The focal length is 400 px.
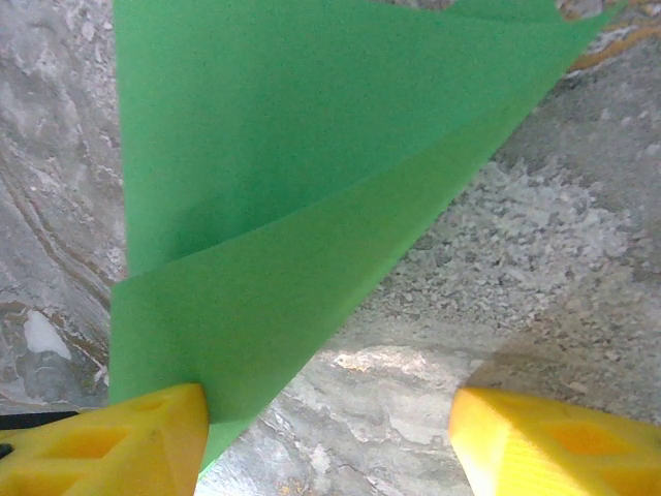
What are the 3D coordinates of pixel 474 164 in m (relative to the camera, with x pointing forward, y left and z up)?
(0.075, -0.027, 0.016)

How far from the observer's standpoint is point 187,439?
0.269 ft

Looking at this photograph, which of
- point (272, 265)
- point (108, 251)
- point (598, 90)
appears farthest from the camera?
point (108, 251)

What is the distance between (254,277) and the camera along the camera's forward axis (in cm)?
9.6

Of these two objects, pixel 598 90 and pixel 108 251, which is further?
pixel 108 251

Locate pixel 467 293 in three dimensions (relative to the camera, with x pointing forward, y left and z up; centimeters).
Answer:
(8.3, -2.8, -0.9)

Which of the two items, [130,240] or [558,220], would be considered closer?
[558,220]

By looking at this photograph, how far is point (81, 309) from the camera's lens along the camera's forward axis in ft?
0.419

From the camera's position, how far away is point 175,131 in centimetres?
9.5

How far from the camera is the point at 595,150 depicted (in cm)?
6.8

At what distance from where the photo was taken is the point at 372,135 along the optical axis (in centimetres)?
7.9

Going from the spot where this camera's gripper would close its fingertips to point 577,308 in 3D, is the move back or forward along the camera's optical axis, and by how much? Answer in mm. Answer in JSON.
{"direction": "back", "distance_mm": 17}

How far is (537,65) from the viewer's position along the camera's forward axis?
67mm

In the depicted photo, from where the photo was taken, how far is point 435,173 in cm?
7.7

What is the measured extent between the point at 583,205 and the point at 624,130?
13 millimetres

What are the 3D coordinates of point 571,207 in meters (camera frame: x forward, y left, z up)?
(0.072, -0.043, 0.007)

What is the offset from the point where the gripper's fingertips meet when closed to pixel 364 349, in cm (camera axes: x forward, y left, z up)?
(0.2, -0.7, 1.1)

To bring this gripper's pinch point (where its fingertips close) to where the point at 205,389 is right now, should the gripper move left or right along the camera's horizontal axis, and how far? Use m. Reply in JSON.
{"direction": "left", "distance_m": 0.034}

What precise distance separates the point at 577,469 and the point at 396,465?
0.055 m

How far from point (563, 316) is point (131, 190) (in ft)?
0.347

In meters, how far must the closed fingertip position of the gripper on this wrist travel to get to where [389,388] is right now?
0.013

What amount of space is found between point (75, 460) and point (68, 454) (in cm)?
1.1

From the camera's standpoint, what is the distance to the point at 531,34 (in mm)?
66

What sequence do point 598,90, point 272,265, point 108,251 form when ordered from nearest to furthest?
point 598,90 → point 272,265 → point 108,251

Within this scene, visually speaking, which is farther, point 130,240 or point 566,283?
point 130,240

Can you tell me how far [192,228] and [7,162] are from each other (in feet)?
0.220

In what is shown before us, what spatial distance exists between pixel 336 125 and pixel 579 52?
0.043 meters
